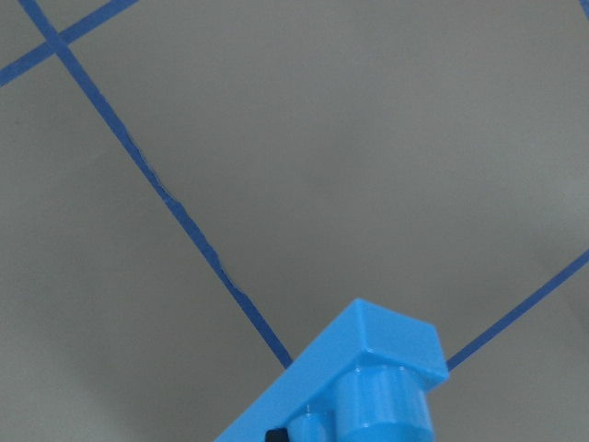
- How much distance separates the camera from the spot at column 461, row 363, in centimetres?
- 38.6 centimetres from the camera.
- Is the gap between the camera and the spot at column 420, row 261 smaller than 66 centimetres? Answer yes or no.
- yes
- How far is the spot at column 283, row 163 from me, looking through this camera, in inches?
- It's 13.6 inches away.
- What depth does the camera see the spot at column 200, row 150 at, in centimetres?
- Looks like 33.3 centimetres.
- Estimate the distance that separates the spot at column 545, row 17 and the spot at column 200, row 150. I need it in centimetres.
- Somewhere around 32.2 centimetres.
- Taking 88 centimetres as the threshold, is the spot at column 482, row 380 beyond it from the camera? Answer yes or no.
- no
